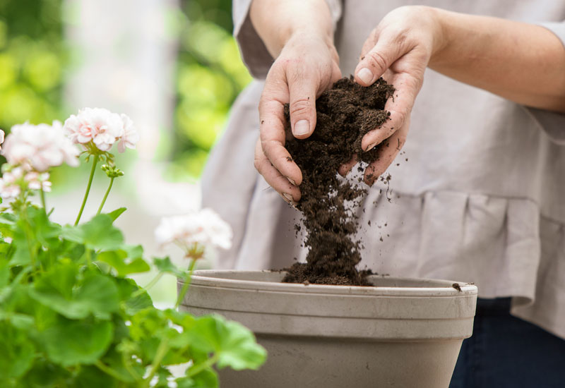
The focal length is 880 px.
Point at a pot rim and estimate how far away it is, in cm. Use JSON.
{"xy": [335, 288], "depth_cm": 89.7}
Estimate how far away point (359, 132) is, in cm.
110.0
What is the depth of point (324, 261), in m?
1.115
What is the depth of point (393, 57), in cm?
111.7
